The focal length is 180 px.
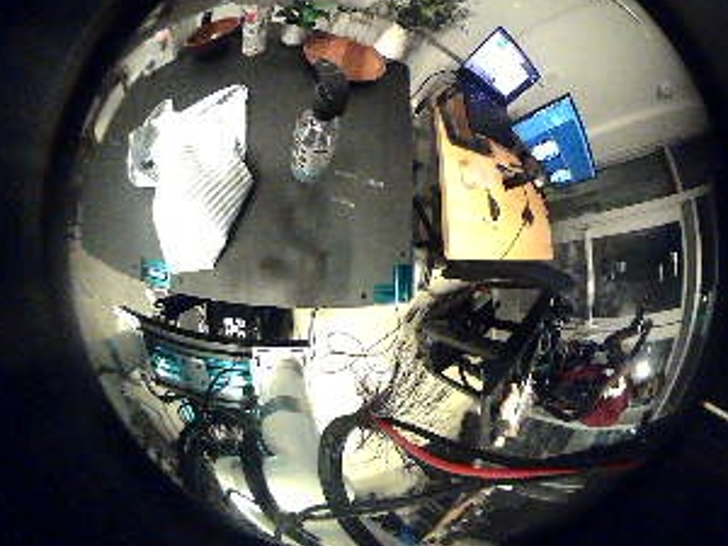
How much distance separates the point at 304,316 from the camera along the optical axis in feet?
3.733

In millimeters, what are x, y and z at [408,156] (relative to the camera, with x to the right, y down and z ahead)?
(113, -311, 414)

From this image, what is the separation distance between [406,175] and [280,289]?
0.389 metres

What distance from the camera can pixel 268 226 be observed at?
31.5cm

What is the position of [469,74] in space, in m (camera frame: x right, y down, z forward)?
(0.331, -0.660, 0.304)

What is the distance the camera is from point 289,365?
39.8 cm

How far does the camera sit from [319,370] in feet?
3.828

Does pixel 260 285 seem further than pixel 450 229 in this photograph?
No

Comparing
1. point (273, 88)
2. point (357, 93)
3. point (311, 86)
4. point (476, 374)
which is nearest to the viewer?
point (273, 88)

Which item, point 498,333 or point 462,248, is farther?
point 498,333

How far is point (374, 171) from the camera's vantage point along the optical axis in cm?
38.2

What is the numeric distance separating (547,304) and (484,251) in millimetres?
564

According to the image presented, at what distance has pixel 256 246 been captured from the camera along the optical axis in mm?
309

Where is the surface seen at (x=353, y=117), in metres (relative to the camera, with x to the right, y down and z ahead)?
(-0.044, -0.379, 0.354)

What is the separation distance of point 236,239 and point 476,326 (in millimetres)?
1527

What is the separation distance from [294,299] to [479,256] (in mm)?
556

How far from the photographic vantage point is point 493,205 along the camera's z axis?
1.830 ft

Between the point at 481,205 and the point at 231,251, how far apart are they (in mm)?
742

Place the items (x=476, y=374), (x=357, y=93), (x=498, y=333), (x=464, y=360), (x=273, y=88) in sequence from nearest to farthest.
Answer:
(x=273, y=88)
(x=357, y=93)
(x=476, y=374)
(x=464, y=360)
(x=498, y=333)

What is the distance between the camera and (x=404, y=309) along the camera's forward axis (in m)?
1.326

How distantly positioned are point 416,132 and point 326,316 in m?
1.292

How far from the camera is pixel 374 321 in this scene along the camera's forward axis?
1297 mm

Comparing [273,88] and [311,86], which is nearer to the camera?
[273,88]
